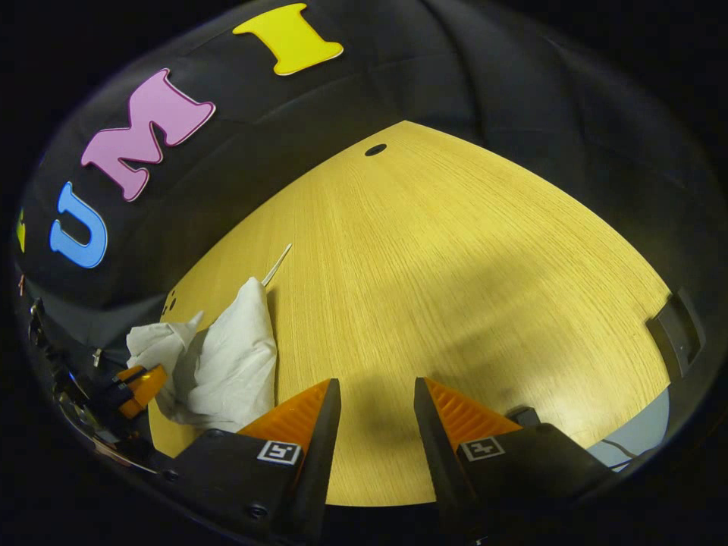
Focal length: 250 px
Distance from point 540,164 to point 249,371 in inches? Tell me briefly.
Roughly 28.9 inches in a straight line.

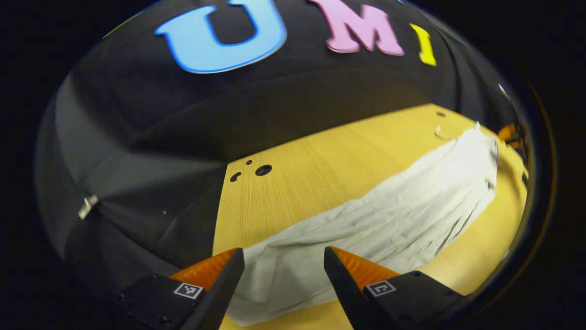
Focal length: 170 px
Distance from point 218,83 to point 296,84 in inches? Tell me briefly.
Roughly 8.8 inches in a straight line.

